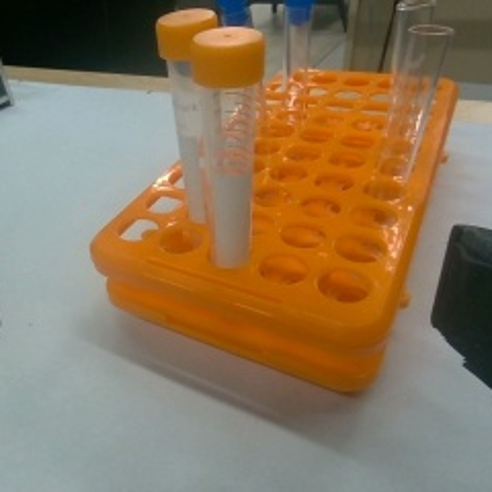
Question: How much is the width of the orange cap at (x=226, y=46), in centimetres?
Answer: My estimate is 2.0 cm.

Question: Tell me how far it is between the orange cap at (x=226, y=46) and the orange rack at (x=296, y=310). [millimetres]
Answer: Looks like 88 mm.

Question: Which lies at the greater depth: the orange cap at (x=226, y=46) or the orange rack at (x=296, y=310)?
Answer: It's the orange rack.

